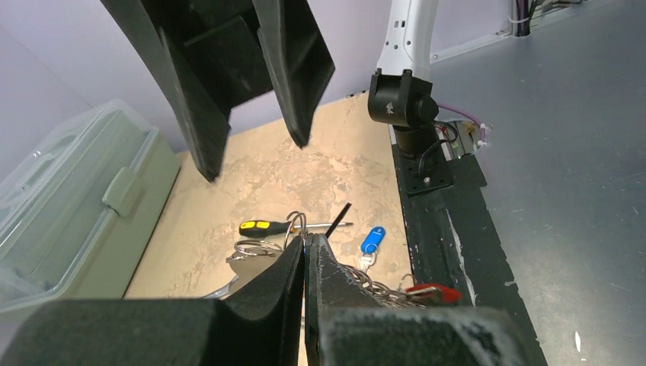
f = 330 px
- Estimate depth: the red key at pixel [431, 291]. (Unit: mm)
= 389
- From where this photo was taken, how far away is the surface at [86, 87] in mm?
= 812
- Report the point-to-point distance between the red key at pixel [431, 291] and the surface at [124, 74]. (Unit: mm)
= 833
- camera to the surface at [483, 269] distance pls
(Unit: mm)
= 387
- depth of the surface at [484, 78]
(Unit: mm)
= 616
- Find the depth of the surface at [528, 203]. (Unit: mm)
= 420
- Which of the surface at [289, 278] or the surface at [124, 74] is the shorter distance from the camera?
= surface at [289, 278]
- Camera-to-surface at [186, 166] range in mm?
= 830
